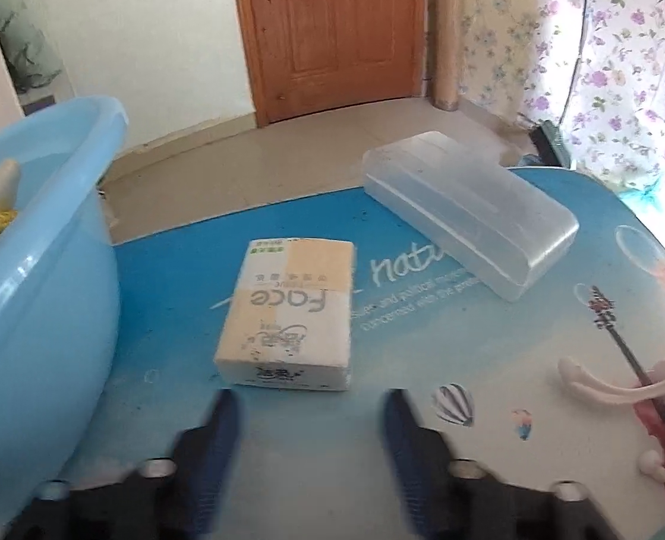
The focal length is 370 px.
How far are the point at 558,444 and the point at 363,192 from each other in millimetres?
168

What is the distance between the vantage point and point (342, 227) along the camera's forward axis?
19.2 centimetres

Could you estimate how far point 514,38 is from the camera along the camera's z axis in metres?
1.140

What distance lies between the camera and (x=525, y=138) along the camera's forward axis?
131.7 cm

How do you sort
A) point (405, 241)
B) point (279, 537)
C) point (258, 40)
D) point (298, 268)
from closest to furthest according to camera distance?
point (279, 537) → point (298, 268) → point (405, 241) → point (258, 40)

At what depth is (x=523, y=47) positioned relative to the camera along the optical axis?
1.119 m

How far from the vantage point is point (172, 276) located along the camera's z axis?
16.7 cm

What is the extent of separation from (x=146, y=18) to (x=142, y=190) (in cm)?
67.4

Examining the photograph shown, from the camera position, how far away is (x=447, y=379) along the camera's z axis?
0.433 feet

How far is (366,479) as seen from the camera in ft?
0.348

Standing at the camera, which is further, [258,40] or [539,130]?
[258,40]

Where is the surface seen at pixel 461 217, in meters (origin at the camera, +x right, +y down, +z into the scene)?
(0.060, -0.025, 0.162)

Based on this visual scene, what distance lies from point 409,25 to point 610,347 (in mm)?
1761

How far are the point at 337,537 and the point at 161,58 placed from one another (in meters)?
1.507

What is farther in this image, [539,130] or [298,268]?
[539,130]

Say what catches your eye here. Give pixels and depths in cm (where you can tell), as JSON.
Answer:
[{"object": "blue basin", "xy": [10, 323]}, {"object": "tissue pack", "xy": [288, 314], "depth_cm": 12.6}, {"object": "clear plastic box", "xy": [471, 219]}]

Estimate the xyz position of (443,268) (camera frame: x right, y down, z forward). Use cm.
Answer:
(5.4, -0.1, 17.3)

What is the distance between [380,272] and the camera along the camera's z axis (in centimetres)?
17.0
